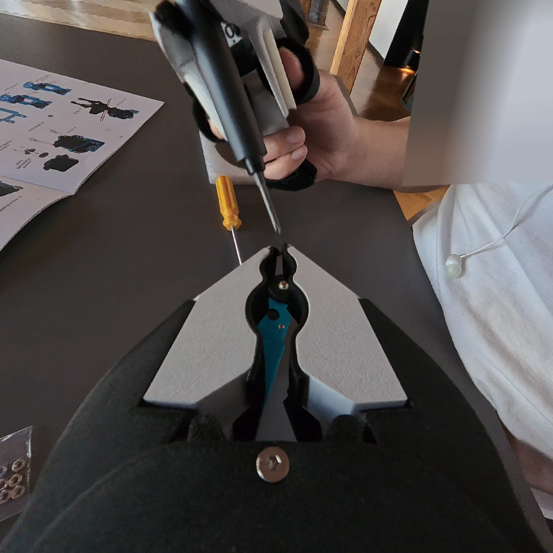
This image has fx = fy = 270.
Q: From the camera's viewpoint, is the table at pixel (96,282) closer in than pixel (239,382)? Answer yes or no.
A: no
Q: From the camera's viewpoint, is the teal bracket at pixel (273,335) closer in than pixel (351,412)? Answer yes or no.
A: no
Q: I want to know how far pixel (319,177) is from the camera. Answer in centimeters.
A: 26.3 cm
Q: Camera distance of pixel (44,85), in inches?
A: 14.3 in
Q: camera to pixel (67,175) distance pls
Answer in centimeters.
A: 27.4 cm
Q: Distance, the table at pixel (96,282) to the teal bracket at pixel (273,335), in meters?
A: 0.152 m
